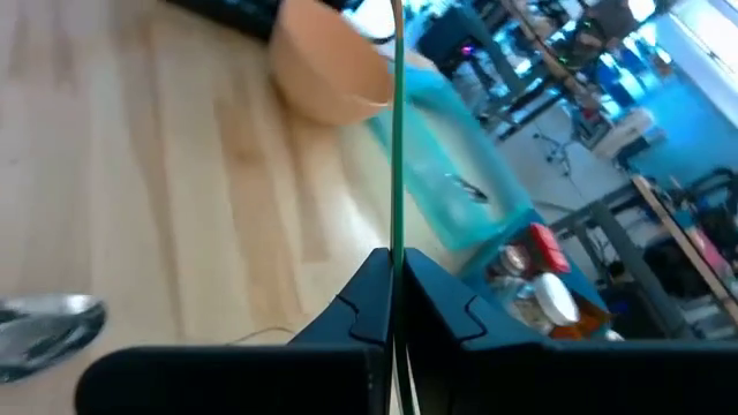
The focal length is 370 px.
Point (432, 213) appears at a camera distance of 18.3 in.
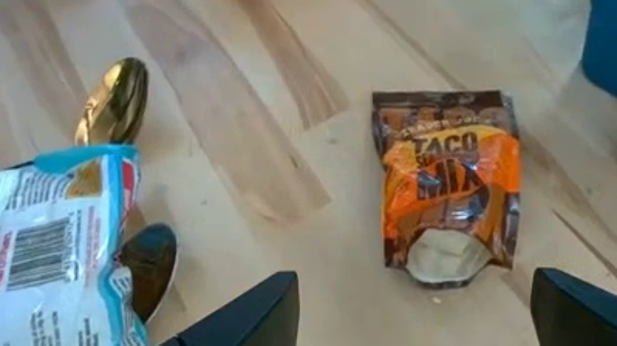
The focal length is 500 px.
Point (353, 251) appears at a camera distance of 9.6 in.
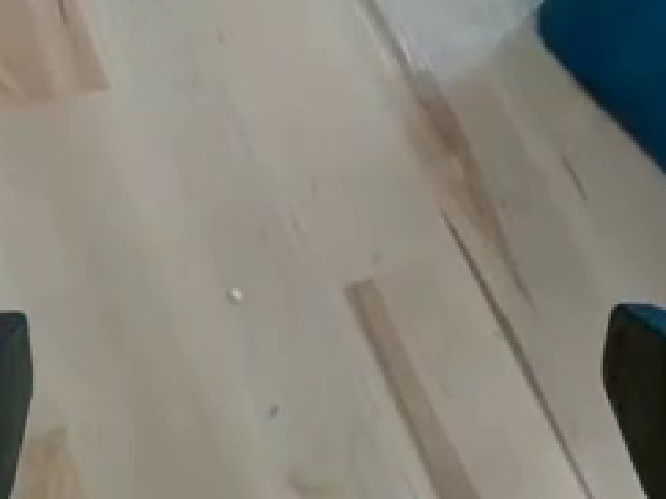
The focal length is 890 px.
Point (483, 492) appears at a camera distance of 9.9 in.
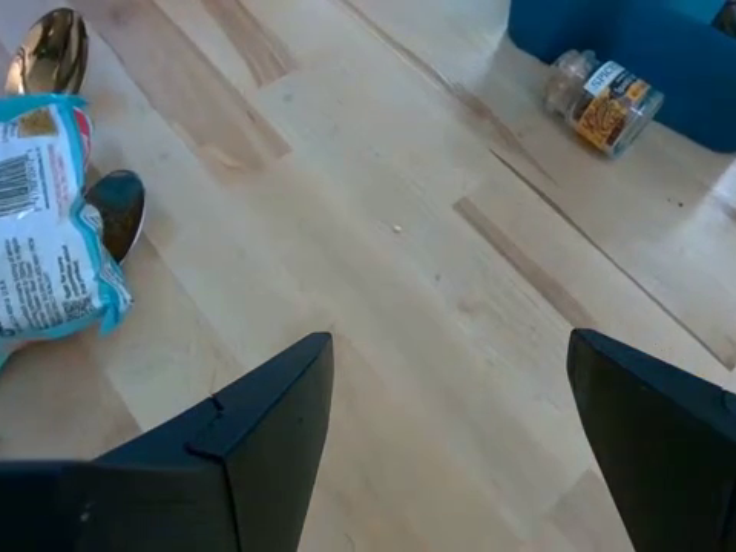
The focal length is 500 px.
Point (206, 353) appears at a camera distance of 9.1 in.
